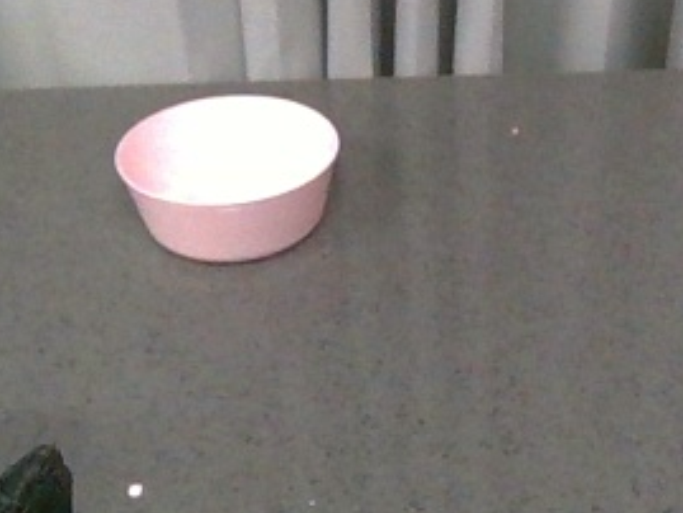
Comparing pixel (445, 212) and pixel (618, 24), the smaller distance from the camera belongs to pixel (445, 212).
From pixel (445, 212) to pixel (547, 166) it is 8.6 centimeters.
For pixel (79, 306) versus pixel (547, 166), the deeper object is pixel (547, 166).
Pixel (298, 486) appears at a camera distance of 40.6 centimeters.
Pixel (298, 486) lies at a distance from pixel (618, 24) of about 46.6 centimeters.
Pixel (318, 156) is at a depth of 56.8 centimeters.
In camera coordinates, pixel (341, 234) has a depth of 56.0 centimeters.
